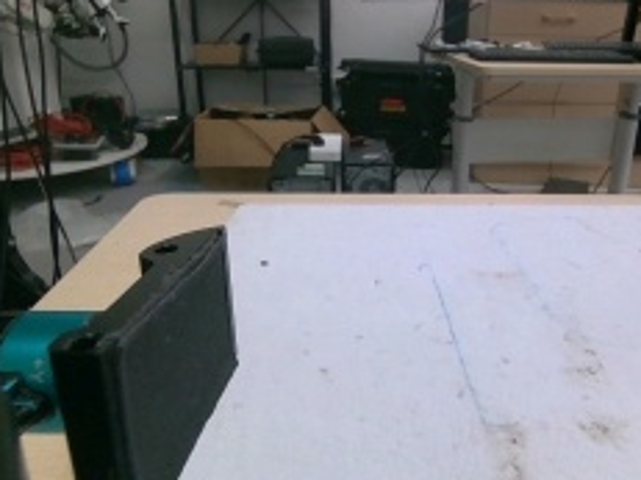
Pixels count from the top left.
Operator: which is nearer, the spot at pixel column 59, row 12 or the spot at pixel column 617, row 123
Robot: the spot at pixel column 617, row 123
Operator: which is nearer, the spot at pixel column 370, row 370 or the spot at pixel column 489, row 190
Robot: the spot at pixel column 370, row 370
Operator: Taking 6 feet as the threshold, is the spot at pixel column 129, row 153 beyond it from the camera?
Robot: yes
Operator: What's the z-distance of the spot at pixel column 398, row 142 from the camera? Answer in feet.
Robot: about 9.5 feet
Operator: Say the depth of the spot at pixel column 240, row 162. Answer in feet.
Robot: about 8.6 feet
